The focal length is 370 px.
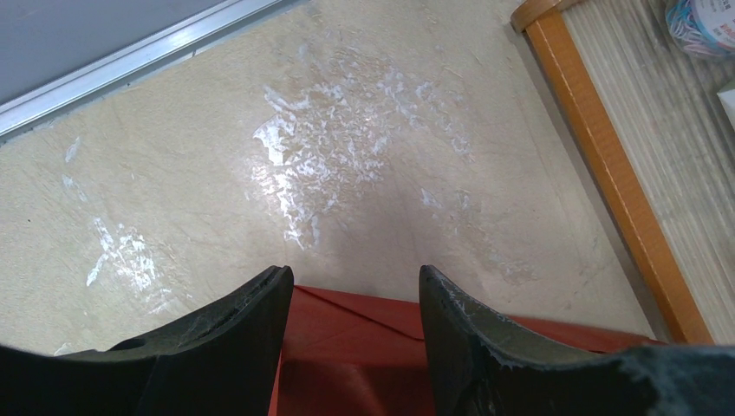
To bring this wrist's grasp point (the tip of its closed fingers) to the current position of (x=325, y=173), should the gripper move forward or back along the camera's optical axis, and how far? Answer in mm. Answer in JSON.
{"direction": "forward", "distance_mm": 62}

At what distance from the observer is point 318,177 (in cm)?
21.0

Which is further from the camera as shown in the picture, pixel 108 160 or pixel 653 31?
pixel 653 31

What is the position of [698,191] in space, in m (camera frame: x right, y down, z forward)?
(0.217, -0.014, 0.246)

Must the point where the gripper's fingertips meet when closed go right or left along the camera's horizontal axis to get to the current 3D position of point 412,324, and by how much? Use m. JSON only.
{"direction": "right", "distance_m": 0.030}

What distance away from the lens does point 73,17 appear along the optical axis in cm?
19.7

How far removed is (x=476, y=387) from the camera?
0.233ft

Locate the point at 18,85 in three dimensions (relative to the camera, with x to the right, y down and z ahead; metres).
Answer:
(-0.202, -0.072, 0.211)

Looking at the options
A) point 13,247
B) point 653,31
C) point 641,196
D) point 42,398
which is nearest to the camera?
point 42,398

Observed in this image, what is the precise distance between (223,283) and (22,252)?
0.099 m

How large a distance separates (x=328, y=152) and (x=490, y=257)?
0.116 metres

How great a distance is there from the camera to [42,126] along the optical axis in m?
0.188

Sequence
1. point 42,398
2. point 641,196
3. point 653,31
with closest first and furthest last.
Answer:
point 42,398 < point 641,196 < point 653,31

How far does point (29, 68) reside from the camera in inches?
8.14

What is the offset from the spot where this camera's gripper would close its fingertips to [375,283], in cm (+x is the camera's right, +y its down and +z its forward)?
(0.9, 1.8, 6.8)

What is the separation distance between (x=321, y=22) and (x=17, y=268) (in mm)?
204

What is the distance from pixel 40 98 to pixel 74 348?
0.460 feet

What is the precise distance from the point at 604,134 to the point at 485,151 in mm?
66

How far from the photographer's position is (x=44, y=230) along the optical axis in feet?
0.619

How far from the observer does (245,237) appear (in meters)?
0.204

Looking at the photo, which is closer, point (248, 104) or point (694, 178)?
point (248, 104)

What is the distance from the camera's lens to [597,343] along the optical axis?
22.4cm

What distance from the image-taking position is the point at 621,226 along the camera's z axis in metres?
0.220

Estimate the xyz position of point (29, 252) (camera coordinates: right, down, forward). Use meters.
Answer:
(-0.174, 0.021, 0.188)

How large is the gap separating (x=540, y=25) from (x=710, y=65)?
0.446 feet

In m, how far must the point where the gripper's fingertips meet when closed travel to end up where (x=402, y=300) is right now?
0.079

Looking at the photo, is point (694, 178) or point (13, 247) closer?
point (13, 247)
